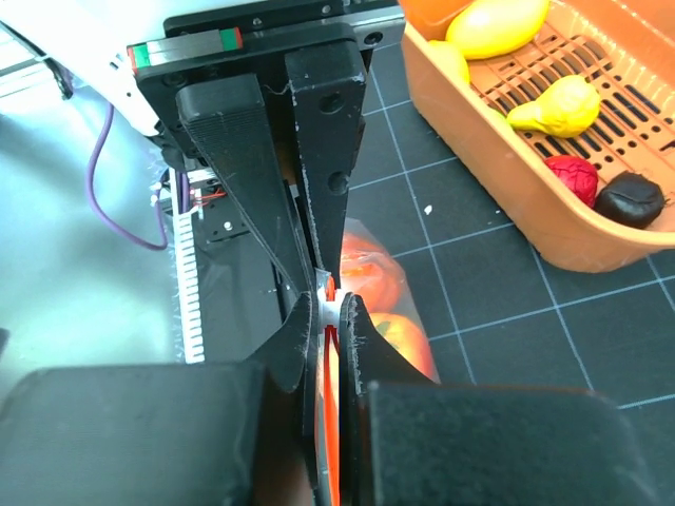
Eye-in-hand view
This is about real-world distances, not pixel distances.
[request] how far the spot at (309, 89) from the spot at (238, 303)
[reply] 43.1 cm.
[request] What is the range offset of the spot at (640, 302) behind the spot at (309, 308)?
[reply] 30.1 cm.
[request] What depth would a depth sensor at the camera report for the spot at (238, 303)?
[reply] 51.0 cm.
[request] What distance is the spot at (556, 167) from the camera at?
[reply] 40.1 cm.
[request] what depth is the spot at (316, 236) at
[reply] 15.4 cm.
